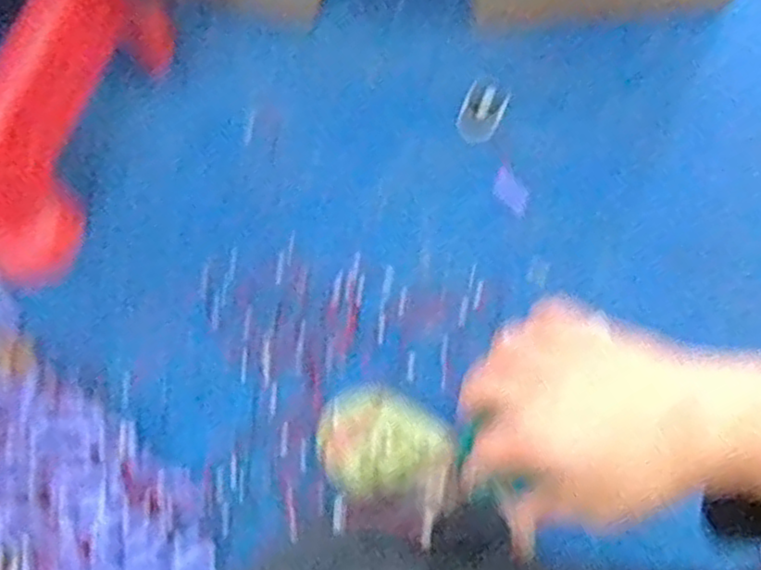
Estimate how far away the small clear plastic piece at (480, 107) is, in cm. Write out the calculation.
Edge pixels: (495, 83), (466, 142)
True span ≈ 8.3 cm
Span in the image = √((495 − 466)² + (142 − 83)²) = 66 px
Focal length ≈ 710 px
Depth = focal length × true span / span in the image = 710 × 8.3 / 66 = 89.3 cm
